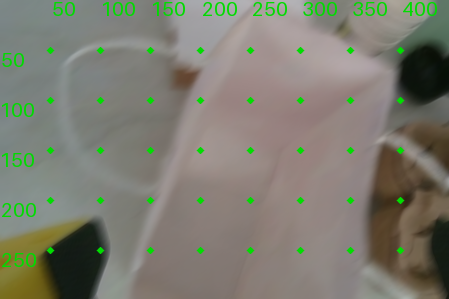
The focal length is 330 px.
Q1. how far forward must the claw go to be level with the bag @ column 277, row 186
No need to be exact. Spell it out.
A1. Twenty-six centimetres.

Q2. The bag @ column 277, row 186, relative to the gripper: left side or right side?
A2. Right.

